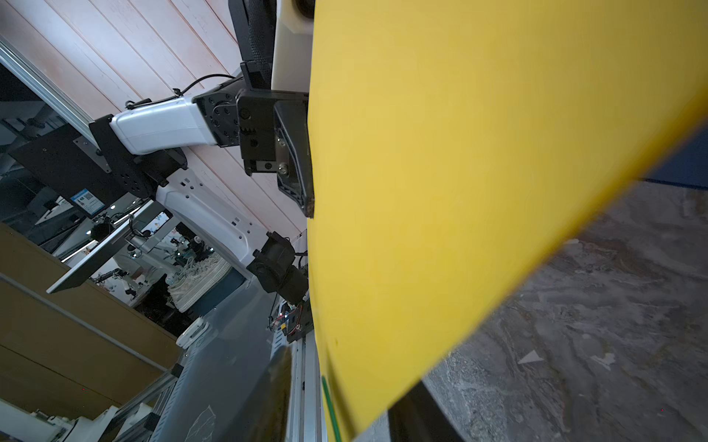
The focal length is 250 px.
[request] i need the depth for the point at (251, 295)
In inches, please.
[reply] roughly 29.5 inches
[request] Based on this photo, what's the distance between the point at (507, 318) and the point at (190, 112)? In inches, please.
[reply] roughly 16.6 inches
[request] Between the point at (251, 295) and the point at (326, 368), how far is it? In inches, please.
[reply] roughly 27.8 inches
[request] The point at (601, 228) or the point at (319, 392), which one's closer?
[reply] the point at (601, 228)
